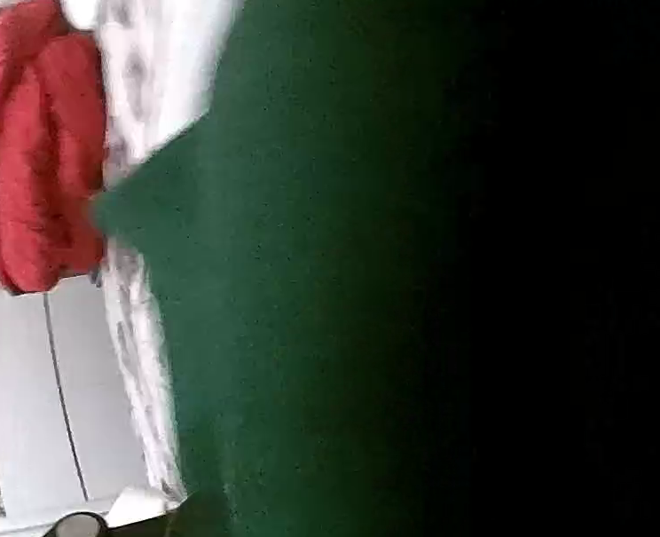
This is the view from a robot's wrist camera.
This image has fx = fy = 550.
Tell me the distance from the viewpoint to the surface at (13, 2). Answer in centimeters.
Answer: 123.2 centimeters
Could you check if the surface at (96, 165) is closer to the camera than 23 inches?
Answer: No
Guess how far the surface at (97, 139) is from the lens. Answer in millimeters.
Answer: 965 millimeters
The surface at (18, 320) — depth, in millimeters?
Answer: 1911 millimeters
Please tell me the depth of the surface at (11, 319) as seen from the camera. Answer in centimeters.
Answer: 190.3 centimeters
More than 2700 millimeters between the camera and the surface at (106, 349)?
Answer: No
